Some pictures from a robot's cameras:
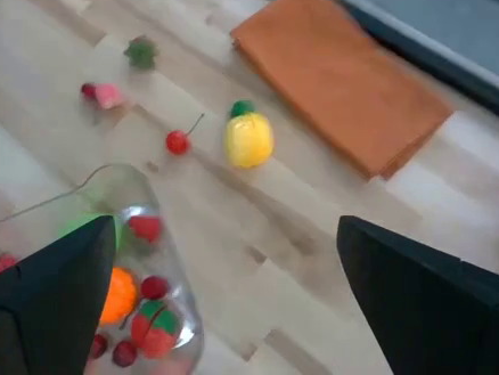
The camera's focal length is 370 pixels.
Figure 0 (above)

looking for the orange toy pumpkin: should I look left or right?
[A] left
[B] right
[A] left

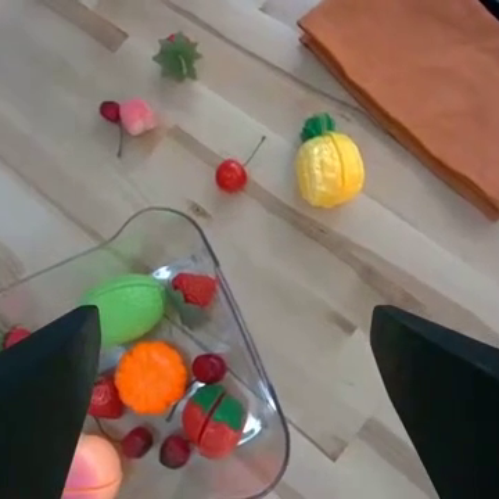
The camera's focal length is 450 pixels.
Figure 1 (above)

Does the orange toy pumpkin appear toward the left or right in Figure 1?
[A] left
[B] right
[A] left

